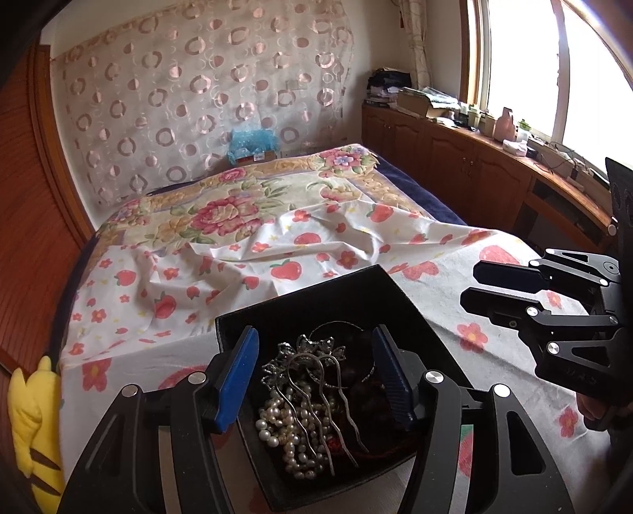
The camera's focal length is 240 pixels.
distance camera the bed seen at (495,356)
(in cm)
17.1 cm
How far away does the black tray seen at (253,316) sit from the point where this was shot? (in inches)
6.2 in
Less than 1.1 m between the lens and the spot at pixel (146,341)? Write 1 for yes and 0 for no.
1
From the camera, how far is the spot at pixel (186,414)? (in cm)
5.6 cm
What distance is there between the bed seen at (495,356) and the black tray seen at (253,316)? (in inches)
8.5 in
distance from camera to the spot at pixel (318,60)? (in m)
1.340 m
